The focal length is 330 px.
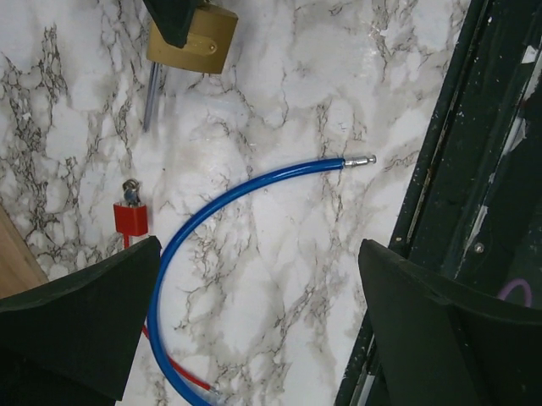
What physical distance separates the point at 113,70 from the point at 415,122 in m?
0.305

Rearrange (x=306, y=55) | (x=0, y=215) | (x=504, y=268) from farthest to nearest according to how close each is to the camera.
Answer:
(x=504, y=268), (x=0, y=215), (x=306, y=55)

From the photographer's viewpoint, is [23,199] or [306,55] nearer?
[306,55]

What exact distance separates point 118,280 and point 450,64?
356 millimetres

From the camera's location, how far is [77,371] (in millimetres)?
88

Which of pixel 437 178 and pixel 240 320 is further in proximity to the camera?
pixel 240 320

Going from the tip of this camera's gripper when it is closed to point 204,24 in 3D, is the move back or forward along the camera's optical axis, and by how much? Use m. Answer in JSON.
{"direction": "forward", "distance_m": 0.082}

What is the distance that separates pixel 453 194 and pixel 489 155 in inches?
2.12

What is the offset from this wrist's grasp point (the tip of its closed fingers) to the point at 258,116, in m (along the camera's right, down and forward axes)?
(-0.008, -0.110, 0.184)

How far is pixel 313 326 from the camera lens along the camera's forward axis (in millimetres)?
403

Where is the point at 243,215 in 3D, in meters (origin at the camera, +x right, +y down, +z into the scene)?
(-0.032, 0.009, 0.361)

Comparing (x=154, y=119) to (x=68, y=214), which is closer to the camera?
(x=154, y=119)

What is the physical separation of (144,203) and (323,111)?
21.1 centimetres

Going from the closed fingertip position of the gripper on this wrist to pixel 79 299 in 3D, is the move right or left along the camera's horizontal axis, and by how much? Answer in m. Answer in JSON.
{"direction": "left", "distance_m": 0.046}

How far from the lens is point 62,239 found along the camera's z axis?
362mm

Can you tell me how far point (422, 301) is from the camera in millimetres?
89

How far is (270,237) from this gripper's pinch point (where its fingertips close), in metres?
0.221

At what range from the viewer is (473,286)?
0.392 m

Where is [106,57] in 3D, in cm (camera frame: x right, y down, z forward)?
(-16.0, -14.3, 31.4)

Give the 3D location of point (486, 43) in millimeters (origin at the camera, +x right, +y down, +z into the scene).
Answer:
(210, -161, 323)

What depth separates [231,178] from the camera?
13.78 inches

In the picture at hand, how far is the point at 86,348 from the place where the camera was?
0.302ft

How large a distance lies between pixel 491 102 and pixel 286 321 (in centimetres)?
32.9

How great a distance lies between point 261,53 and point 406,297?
285 millimetres

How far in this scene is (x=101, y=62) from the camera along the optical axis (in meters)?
0.315

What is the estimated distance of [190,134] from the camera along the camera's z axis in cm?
33.6

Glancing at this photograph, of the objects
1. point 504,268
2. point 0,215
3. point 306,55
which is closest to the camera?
point 306,55
